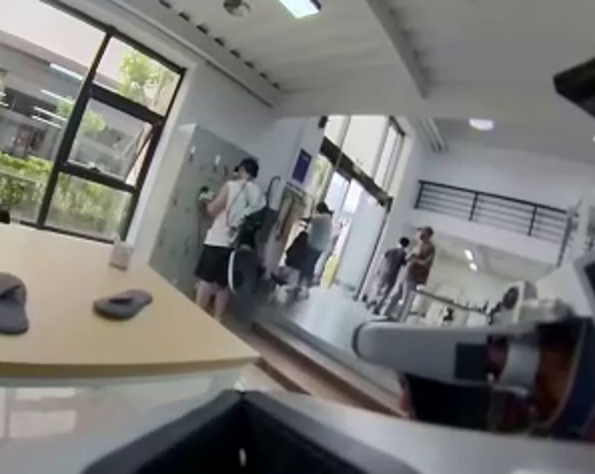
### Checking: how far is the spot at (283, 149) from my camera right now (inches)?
The spot at (283, 149) sits about 159.0 in away.

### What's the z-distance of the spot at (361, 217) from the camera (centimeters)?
Close to 548.5 cm.

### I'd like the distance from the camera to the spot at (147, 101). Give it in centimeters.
280.8 cm or so.

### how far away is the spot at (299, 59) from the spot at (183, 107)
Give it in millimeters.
Roughly 1303 mm in a straight line.

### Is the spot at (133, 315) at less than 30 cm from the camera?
no

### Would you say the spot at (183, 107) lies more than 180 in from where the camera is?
no

